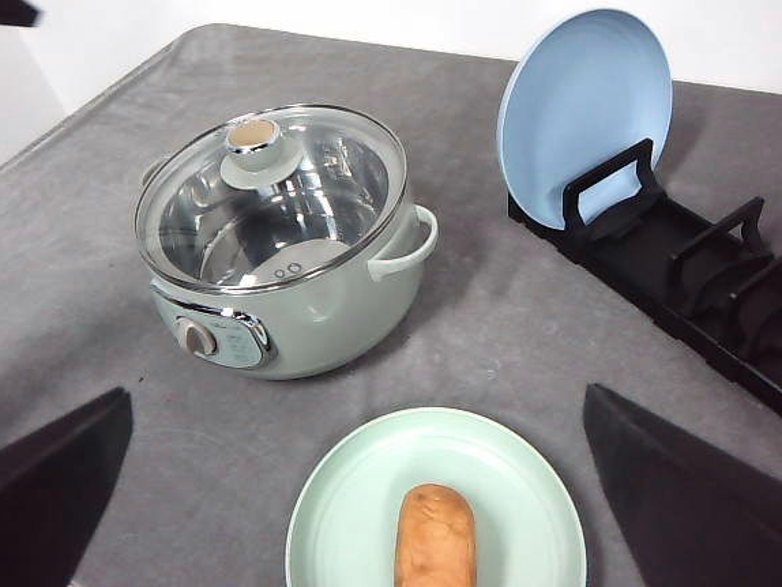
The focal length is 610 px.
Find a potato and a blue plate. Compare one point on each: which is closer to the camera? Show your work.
Potato: at (435, 552), depth ≈ 39.2 cm
Blue plate: at (589, 93), depth ≈ 58.3 cm
Depths: 39.2 < 58.3
Answer: potato
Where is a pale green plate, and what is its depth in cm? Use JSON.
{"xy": [343, 518], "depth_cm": 45.5}
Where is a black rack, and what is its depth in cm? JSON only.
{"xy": [707, 283], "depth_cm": 52.4}
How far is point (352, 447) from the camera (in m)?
0.48
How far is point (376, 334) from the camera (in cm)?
52.5
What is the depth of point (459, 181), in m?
0.70
